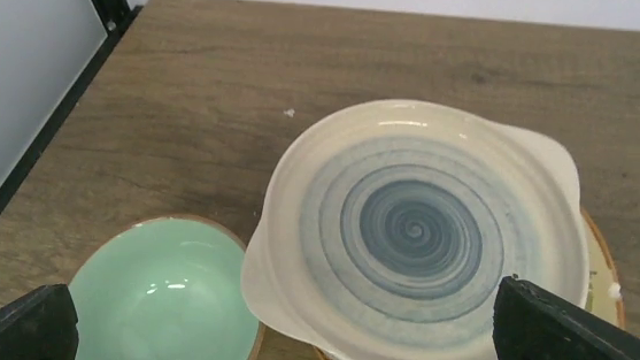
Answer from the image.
Is a small leftward camera yaw a good way to centre the tan plate at column 610, row 311?
(A) no (B) yes
=> A
To centre the tan plate at column 610, row 311 in a zoomed-in view, which direction should the image itself be dragged, right or left?
(A) left (B) right
=> A
